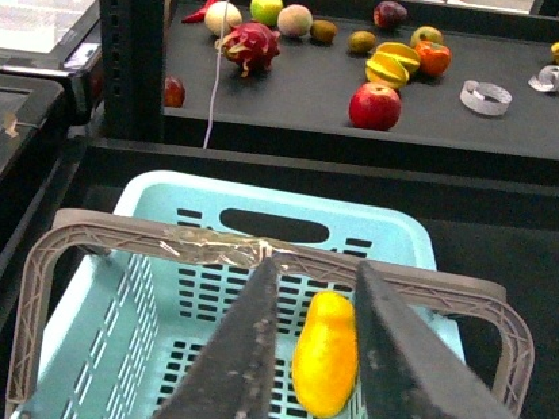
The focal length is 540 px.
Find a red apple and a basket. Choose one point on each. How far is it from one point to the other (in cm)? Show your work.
Red apple: pixel (374, 106), depth ≈ 100.1 cm
Basket: pixel (137, 315), depth ≈ 50.9 cm
Difference in the image plane ≈ 41.9 cm
Depth difference = 100.1 − 50.9 = 49.2 cm
Total distance = √(difference in the image plane² + depth difference²) = √(41.9² + 49.2²) = 64.6 cm
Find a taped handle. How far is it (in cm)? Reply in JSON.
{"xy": [440, 291], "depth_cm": 29.1}
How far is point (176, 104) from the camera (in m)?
0.983
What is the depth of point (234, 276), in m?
0.567
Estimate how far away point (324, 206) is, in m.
0.514
